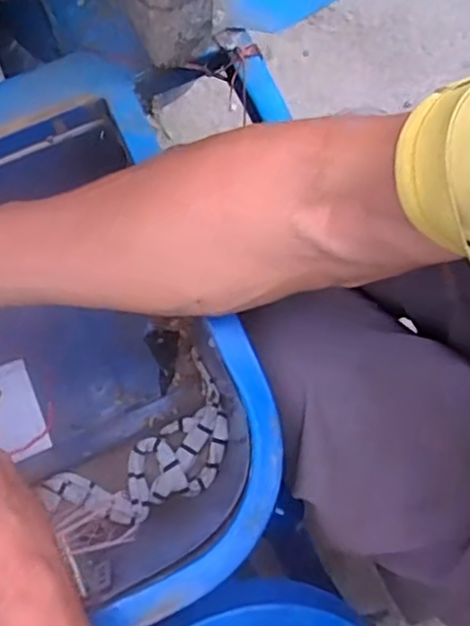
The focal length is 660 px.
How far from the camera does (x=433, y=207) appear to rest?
11.67 inches

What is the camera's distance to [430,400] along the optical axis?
1.463ft

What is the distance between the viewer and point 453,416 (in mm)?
447

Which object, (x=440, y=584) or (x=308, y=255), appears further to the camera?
(x=440, y=584)

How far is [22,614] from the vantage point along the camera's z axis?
0.335 meters

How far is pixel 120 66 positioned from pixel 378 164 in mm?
212

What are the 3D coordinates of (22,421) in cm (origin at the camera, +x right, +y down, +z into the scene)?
(-20.9, 10.5, 65.0)

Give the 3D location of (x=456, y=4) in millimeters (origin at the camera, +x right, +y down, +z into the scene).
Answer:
(348, -490, 1034)

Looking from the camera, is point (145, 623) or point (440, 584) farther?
point (440, 584)

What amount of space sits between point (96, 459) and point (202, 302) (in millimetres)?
331

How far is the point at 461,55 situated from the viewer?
3.313ft

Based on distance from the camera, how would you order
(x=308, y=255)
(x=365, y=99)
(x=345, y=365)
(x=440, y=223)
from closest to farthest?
(x=440, y=223)
(x=308, y=255)
(x=345, y=365)
(x=365, y=99)

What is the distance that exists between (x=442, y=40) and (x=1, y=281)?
0.875 metres

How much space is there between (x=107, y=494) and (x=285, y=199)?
0.401 meters

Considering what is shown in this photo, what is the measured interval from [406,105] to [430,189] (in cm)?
76.2

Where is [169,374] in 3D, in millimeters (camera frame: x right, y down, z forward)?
(-67, 59, 668)

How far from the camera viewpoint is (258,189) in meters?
0.345

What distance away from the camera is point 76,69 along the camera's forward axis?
43.4cm

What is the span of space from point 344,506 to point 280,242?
0.610ft

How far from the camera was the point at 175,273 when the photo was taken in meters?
0.363

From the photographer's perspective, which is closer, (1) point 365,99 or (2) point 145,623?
(2) point 145,623

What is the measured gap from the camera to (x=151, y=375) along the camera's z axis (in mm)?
667

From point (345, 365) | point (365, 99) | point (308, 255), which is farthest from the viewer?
point (365, 99)
